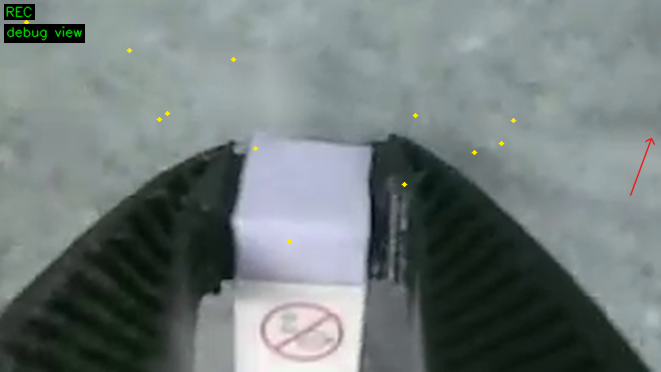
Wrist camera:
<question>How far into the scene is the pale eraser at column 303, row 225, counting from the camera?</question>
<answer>Estimated at 4.6 inches.</answer>
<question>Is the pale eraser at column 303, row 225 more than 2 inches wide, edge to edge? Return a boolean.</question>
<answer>false</answer>
